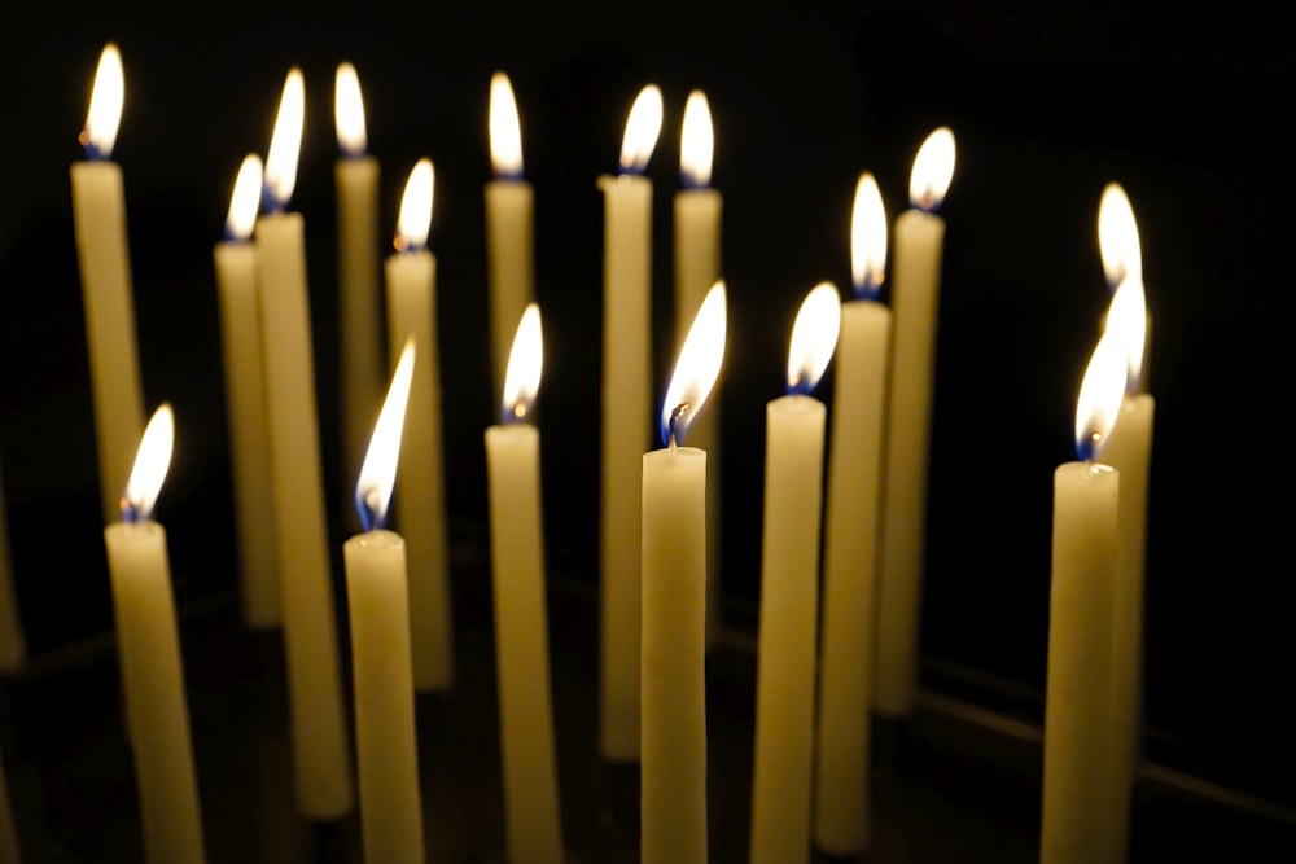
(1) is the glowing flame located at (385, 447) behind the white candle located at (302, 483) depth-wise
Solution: No.
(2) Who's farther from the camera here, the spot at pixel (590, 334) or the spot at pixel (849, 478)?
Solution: The spot at pixel (590, 334).
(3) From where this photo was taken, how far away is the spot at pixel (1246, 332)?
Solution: 531 millimeters.
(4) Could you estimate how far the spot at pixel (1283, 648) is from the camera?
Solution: 545 millimeters.
